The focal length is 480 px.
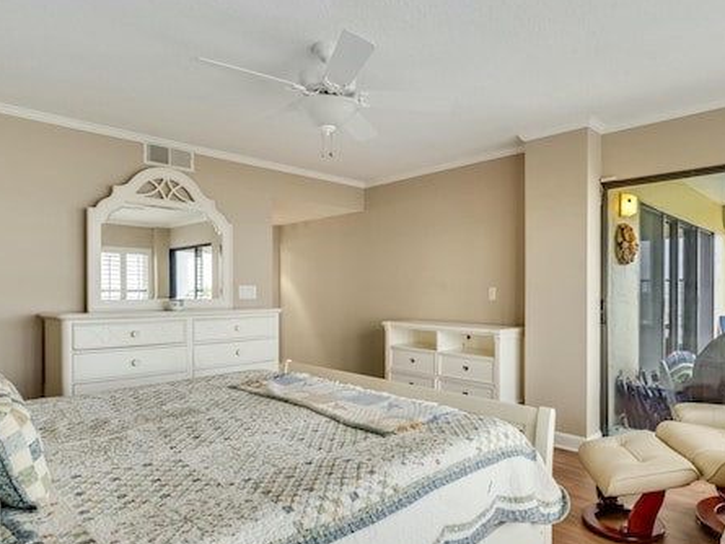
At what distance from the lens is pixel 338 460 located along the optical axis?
1421 mm

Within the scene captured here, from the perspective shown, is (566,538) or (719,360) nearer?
(566,538)

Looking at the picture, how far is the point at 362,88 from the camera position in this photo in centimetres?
294

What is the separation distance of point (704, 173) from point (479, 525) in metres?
2.84

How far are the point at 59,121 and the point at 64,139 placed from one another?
0.12m

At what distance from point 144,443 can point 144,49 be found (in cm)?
193

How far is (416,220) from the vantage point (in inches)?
192

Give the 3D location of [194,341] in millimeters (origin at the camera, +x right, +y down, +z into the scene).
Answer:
(-1224, 523, 3774)

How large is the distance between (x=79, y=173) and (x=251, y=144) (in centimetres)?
123

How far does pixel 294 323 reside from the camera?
20.9 ft

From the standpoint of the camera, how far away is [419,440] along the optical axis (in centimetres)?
155

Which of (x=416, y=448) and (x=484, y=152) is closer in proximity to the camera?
(x=416, y=448)

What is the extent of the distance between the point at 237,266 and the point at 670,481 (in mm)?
3676

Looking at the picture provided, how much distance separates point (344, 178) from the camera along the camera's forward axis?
5259 mm

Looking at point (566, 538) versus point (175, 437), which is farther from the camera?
point (566, 538)

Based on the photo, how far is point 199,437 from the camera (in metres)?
1.72

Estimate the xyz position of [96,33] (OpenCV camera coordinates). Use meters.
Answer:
(-1.21, -1.10, 2.45)

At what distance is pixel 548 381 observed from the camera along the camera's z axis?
11.5 ft

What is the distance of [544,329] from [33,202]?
372 cm

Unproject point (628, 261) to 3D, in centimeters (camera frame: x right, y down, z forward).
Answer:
(200, -8, 342)

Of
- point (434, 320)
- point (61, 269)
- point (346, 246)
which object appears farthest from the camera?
point (346, 246)

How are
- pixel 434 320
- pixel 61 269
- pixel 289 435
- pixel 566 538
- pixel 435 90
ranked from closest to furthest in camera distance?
pixel 289 435 → pixel 566 538 → pixel 435 90 → pixel 61 269 → pixel 434 320

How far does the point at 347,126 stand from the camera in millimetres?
2614
